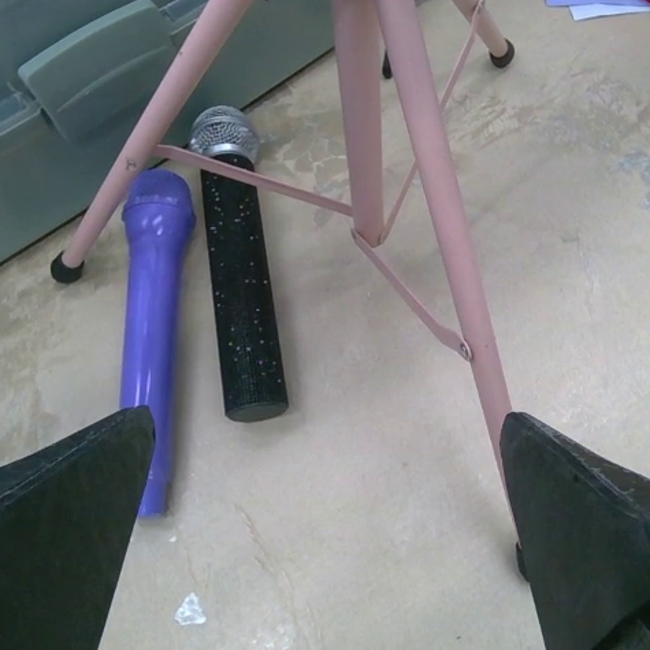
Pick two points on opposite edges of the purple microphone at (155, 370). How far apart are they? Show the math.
Real size ≈ 23.0 cm
Edges: (152, 516), (160, 169)
Size in the image = √((160 - 152)² + (516 - 169)²) = 347 px
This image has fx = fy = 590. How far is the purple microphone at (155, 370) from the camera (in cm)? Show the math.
Distance = focal length · real size / size in the image = 590 · 23.0 / 347 = 39.1 cm
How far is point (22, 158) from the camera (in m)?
0.370
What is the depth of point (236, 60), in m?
0.431
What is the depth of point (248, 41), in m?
0.424
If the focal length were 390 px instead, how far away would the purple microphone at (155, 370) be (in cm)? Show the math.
Distance = focal length · real size / size in the image = 390 · 23.0 / 347 = 25.9 cm
